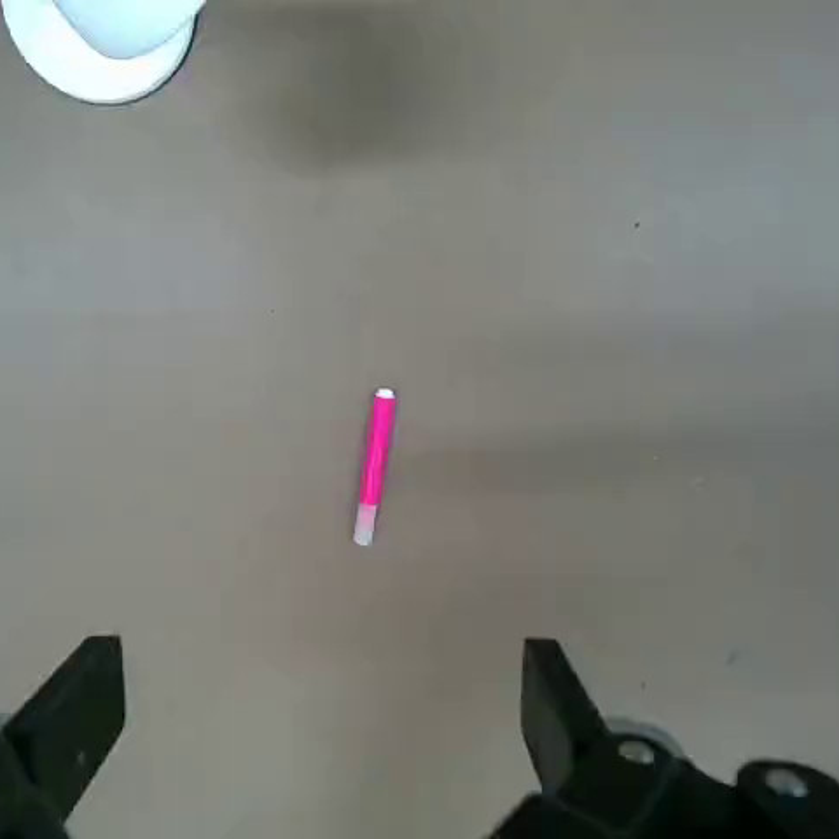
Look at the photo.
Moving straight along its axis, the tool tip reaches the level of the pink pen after 403mm.
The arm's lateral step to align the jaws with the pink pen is 11mm to the right.
